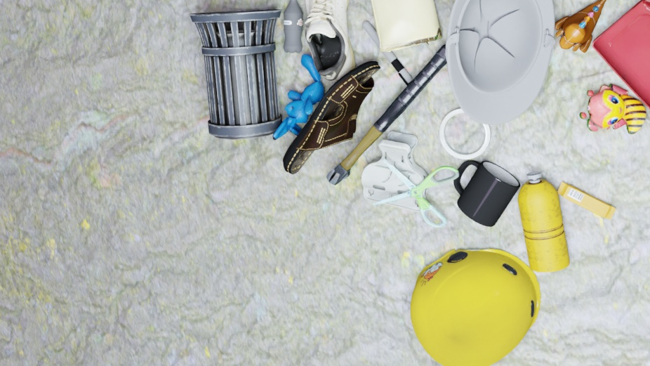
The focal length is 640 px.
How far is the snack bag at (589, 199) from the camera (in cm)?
110.7
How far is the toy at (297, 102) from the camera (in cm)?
121.4
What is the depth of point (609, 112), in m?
1.04
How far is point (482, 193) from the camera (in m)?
1.10
